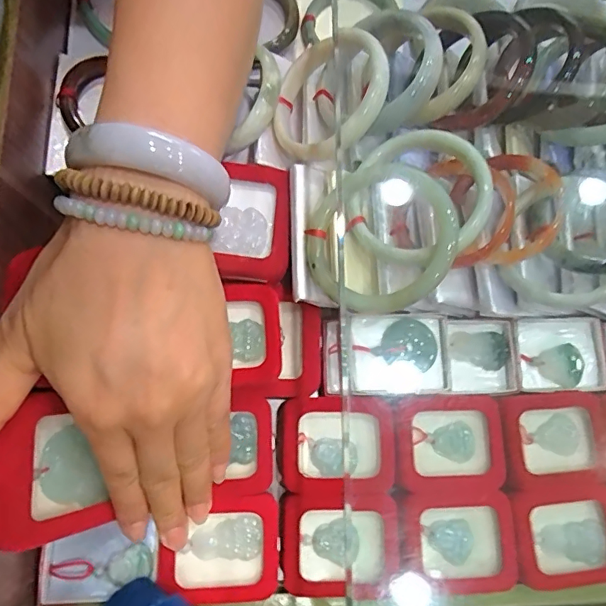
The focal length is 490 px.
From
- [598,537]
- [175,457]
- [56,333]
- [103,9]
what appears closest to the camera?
[56,333]

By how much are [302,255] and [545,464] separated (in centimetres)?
18.8

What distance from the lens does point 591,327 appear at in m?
0.320

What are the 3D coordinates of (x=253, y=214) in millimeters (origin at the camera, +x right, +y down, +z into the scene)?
(-29, -53, 290)

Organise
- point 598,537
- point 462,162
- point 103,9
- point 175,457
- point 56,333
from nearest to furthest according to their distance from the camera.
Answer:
point 56,333 < point 175,457 < point 462,162 < point 598,537 < point 103,9

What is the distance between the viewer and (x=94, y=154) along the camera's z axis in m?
0.189

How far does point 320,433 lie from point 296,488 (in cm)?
3.3

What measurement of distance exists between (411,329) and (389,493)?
94mm

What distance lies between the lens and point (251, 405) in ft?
0.907

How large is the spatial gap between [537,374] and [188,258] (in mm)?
231

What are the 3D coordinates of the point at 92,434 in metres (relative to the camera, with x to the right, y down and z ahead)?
(-0.089, 0.055, 0.206)

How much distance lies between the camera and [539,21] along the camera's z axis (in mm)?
269

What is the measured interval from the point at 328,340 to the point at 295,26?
0.219 m

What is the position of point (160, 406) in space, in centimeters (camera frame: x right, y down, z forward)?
(-5.9, 4.3, 20.3)

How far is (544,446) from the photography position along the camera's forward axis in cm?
29.1

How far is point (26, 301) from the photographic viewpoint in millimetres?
195

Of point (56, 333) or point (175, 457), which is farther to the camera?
point (175, 457)

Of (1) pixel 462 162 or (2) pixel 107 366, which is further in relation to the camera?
(1) pixel 462 162

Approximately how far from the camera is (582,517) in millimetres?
284

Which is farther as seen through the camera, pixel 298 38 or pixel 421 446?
pixel 298 38

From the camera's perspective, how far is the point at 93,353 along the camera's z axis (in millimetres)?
194

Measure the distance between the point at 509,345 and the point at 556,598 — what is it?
0.479ft

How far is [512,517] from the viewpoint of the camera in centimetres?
27.7
